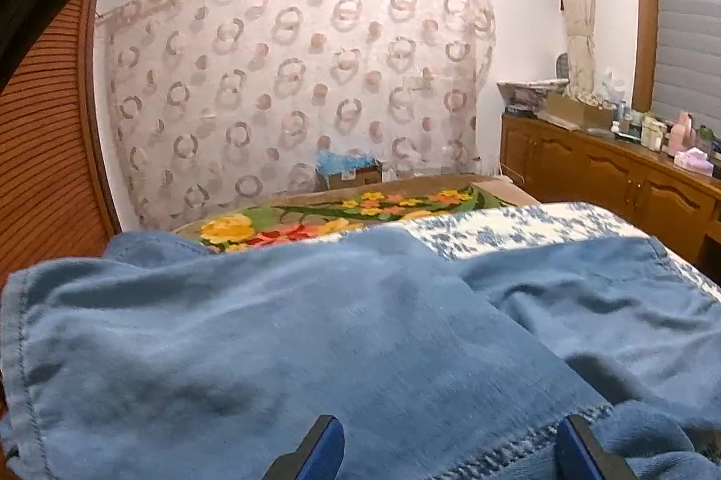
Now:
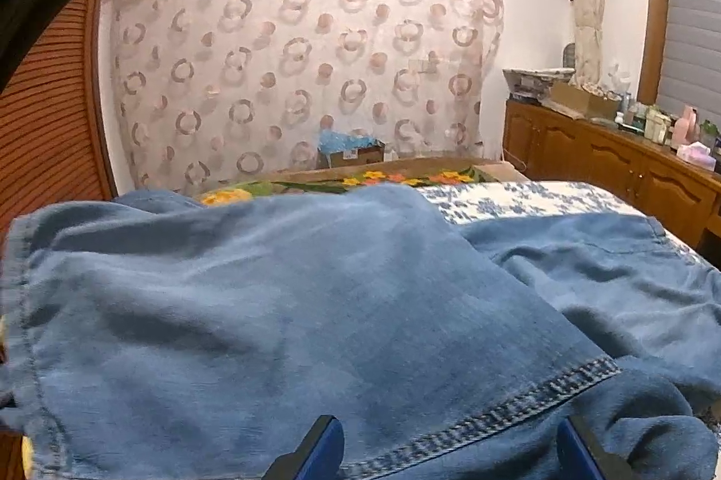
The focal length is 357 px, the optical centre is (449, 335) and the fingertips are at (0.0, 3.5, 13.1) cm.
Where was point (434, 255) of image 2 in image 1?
[430, 303]
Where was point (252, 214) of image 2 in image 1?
[248, 264]
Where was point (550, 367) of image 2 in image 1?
[548, 411]
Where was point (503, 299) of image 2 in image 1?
[501, 344]
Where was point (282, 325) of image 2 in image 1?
[279, 380]
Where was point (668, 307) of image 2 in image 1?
[670, 336]
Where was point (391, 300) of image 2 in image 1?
[387, 352]
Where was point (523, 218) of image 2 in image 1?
[522, 249]
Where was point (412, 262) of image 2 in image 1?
[407, 312]
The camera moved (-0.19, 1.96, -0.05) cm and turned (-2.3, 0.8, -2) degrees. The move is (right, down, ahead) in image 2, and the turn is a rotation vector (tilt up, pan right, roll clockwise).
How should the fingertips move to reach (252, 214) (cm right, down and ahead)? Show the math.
In image 1: (248, 264)
Lens distortion: too large to triangulate
Depth by eye ≈ 17.4 cm
Right of the camera ≈ -11.3 cm
Down from the camera ≈ -7.0 cm
From the fingertips = (right, down, depth) - fingertips = (-11.3, -7.0, 17.4) - (0.0, 3.5, 13.1) = (-11.3, -10.5, 4.3) cm
If I closed now, would that point be between the fingertips? no
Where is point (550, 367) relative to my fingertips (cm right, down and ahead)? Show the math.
In image 1: (548, 411)
Lens distortion: too large to triangulate
Depth by eye ≈ 13.7 cm
Right of the camera = (x - centre x) * depth / focal length = (550 - 449) * 13.7 / 357 = 3.9 cm
Down from the camera = (y - centre y) * depth / focal length = (367 - 335) * 13.7 / 357 = 1.2 cm
From the fingertips = (right, down, depth) - fingertips = (3.9, 1.2, 13.7) - (0.0, 3.5, 13.1) = (3.9, -2.3, 0.6) cm
If I closed now, would that point be between the fingertips? no
